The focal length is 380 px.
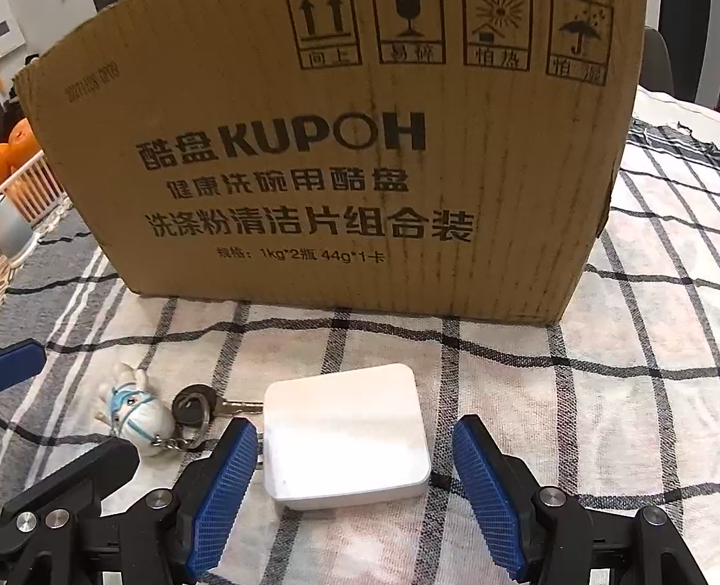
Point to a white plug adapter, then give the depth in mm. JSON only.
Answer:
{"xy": [345, 434], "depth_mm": 116}

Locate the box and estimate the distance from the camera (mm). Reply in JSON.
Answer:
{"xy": [348, 150], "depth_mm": 109}

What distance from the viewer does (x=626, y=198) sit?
216 millimetres

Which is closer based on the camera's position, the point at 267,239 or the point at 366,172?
the point at 366,172

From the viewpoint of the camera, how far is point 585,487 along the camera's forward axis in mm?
109

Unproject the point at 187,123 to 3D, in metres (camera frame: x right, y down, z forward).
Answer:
(-0.057, -0.058, 0.108)

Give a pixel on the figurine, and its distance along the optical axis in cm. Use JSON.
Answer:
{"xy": [134, 409], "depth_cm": 12.7}

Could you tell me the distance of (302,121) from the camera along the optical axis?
103 mm

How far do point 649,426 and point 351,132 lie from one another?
161 mm

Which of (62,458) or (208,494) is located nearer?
(208,494)

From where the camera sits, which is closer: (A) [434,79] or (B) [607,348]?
(A) [434,79]

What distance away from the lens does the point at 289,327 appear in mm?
175

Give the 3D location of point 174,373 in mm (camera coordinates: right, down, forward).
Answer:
(-91, 38, 165)

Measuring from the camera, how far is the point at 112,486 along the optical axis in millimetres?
91

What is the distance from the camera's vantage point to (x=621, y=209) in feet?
0.680

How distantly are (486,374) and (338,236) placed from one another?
8.1 cm

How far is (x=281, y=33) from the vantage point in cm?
8.2

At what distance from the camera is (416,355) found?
0.157m
